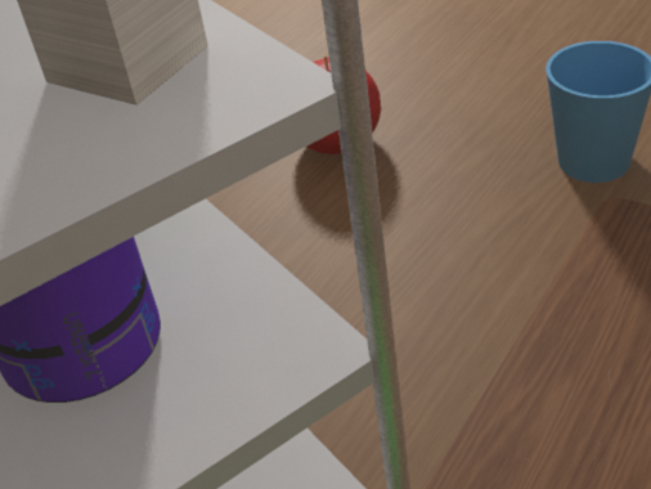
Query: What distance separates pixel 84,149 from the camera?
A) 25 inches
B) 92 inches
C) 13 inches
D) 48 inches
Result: C)
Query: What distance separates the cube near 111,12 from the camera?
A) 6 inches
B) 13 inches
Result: B)
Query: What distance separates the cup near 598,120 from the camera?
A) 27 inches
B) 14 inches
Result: A)
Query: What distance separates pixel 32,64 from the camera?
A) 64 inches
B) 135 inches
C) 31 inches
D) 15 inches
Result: D)
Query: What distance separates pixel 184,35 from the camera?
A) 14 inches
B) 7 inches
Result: A)
